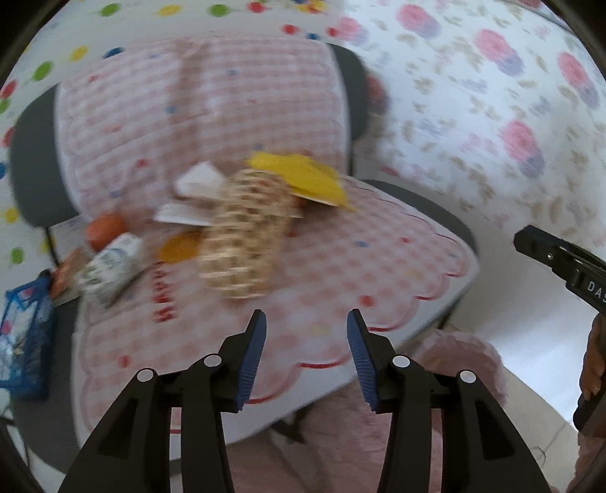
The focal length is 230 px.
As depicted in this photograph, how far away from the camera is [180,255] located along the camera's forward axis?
0.277m

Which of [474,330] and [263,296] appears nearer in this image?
[263,296]

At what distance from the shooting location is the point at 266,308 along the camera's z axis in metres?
0.218

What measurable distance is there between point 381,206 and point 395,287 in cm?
20.6

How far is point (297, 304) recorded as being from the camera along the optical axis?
0.740ft

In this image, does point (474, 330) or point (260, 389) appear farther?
point (474, 330)

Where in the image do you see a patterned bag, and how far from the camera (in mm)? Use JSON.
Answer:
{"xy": [246, 235], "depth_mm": 179}

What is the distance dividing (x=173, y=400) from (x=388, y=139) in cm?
80.5

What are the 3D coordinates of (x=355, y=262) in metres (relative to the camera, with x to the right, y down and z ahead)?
(0.065, 0.005, 0.290)

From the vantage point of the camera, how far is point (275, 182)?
0.818 feet

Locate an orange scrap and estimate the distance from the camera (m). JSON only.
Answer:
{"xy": [180, 247], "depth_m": 0.290}

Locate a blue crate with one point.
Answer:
(25, 341)

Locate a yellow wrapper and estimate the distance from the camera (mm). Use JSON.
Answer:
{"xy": [303, 176], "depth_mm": 337}

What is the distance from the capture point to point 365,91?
1.462 ft

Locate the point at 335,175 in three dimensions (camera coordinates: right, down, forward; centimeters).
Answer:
(5.2, -13.8, 37.0)

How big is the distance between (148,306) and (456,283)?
15.45 inches

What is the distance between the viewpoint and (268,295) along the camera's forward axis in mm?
228

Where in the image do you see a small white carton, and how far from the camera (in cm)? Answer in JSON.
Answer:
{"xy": [110, 267], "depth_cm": 22.5}

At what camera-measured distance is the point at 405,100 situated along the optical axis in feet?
1.773

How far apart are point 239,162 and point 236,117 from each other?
89 millimetres

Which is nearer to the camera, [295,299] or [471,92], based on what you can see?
[295,299]

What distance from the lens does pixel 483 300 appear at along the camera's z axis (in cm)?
60.6
